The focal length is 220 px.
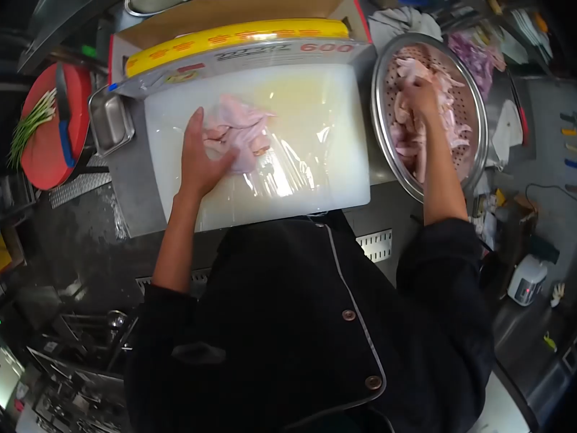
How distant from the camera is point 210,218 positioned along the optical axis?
49.2 cm

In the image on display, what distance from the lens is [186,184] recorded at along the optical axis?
1.215ft

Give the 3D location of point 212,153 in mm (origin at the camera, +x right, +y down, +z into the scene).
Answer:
(-162, -137, 444)

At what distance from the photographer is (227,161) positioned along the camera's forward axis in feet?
1.253

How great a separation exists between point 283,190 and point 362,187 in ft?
0.631

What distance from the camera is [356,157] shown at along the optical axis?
487mm

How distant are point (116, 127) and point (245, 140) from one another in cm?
35.8

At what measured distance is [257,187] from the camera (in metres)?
0.490

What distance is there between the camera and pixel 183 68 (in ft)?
1.034

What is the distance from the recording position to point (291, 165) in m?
0.476

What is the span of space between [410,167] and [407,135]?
7.9 cm

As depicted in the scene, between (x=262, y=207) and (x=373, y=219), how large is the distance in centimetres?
118.3

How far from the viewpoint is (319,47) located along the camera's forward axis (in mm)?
326

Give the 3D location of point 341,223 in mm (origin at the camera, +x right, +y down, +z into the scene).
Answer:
(150, 20, 613)

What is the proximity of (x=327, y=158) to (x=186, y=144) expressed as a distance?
11.57 inches

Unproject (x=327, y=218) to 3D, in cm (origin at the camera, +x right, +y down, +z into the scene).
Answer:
(10.2, 0.6, 57.1)

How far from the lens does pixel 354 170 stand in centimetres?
49.5

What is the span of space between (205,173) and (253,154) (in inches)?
4.52
